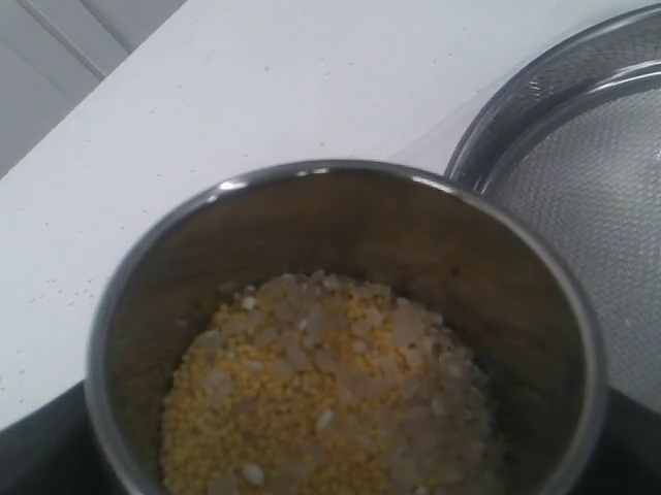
Check which of the sieve at <537, 93> and the grains at <321, 403> is farther from the camera. Return JSON.
=> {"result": "sieve"}
How far is the surface at <278, 17> from the grains at <321, 403>, in centimetres? Return JSON.
=> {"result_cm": 35.7}
Is it more than 54 centimetres from the camera to the surface at <609, 162>? Return JSON.
=> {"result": false}
What is the depth separation between the surface at <229, 276> and the surface at <131, 218>, the farther of the two, in centimetres? Return JSON.
=> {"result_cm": 23.2}
If I drew a straight line from the sieve at <537, 93> to the surface at <229, 276>, how long would it be, in centimetres? Return JSON.
=> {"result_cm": 19.0}
